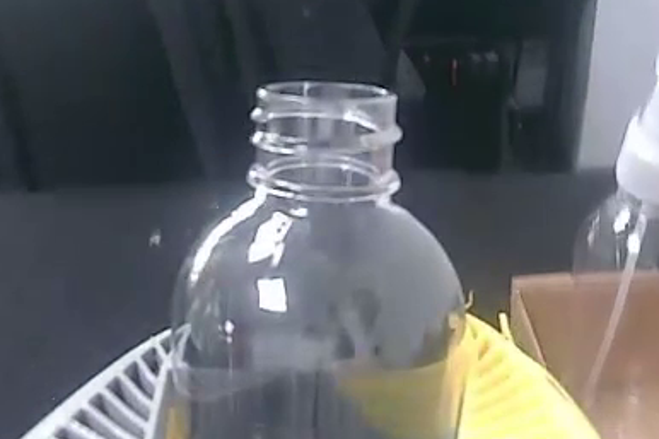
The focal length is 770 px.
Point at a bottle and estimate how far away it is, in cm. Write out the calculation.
Location: (318, 306)
Edge pixels: (174, 350), (465, 350)
Span in the image = 465 - 174 = 291 px
Actual span ~ 4.0 cm
Depth = focal length * actual span / span in the image = 770 * 4.0 / 291 = 10.6 cm
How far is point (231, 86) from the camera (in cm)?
62.8
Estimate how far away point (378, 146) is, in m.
0.105
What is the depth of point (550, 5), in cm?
154.1
